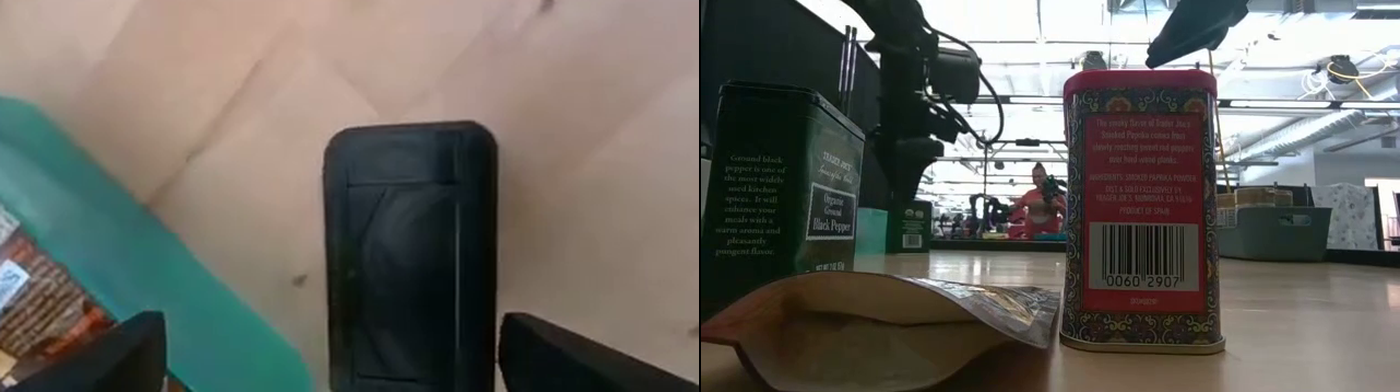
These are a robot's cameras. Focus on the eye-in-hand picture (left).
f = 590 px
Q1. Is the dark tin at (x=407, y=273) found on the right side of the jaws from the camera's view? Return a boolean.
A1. True

